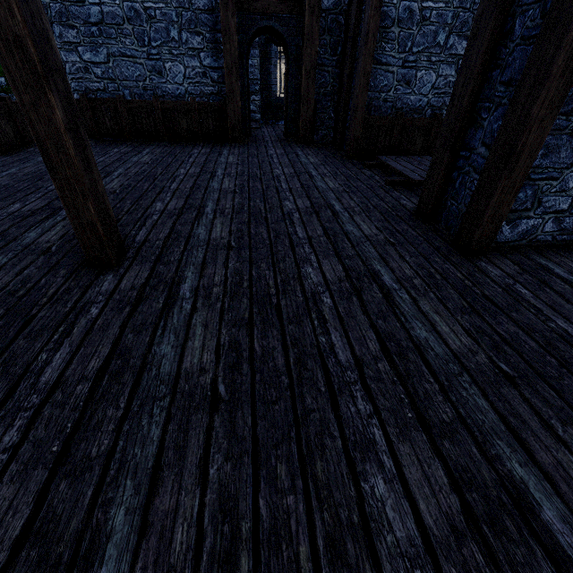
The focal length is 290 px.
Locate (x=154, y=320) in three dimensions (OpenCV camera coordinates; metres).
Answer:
(-1.08, 0.28, 2.34)

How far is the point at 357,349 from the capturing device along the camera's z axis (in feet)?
7.09

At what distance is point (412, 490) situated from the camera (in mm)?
1431

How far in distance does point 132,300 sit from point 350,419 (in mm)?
2053

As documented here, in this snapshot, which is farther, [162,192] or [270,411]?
[162,192]

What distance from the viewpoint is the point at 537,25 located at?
2621 mm

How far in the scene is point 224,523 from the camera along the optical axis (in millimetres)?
1298

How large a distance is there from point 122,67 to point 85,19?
3.54 feet

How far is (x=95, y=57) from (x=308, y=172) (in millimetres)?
6472

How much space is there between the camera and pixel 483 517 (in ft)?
4.41

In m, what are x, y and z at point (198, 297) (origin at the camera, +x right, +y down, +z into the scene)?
(-0.80, 0.10, 2.60)

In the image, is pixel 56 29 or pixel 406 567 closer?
pixel 406 567

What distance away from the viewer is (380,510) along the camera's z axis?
1354 millimetres

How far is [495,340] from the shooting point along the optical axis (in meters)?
2.28

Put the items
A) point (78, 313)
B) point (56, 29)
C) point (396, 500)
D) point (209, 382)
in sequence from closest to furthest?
point (396, 500), point (209, 382), point (78, 313), point (56, 29)

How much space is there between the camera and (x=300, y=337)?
7.37 ft

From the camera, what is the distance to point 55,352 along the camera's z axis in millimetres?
2051

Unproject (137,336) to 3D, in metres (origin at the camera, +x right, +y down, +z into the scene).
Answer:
(-1.15, 0.38, 2.20)

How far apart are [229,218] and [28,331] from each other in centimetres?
256

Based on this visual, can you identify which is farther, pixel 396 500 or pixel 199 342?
pixel 199 342

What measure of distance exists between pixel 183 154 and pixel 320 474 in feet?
25.2

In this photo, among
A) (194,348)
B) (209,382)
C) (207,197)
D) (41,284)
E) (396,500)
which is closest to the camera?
(396,500)

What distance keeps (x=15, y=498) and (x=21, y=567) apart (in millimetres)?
306
